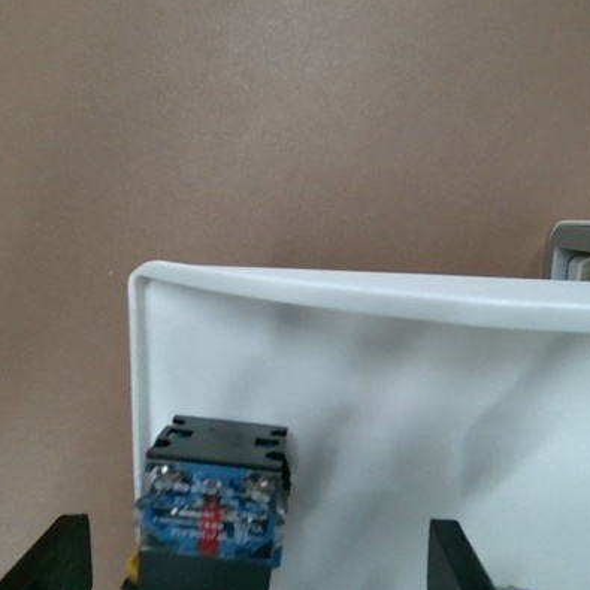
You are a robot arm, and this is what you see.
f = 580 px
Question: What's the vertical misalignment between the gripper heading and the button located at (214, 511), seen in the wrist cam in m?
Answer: 0.016 metres up

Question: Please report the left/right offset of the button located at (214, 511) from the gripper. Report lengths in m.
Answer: 0.011 metres to the left

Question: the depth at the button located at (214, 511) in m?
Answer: 0.141 metres

